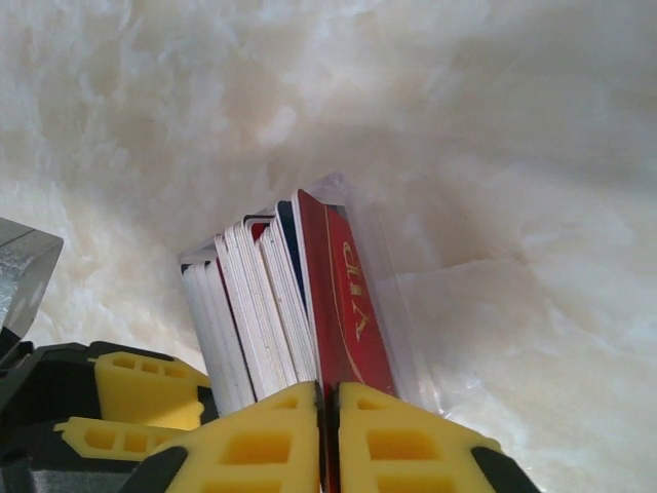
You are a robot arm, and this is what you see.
<question>Taking 3 cm as the threshold, is point (357, 452) beyond it from the camera? Return a boolean.</question>
<answer>True</answer>
<question>If I'm looking through this camera, how far away is point (61, 437), in cm? Just the number.</question>
<answer>13.2</answer>
<question>Depth reading at point (447, 304), in cm? Just the number.</question>
<answer>16.7</answer>
<question>depth from camera for point (275, 354)
Use cm. Just the number.</question>
<answer>14.0</answer>
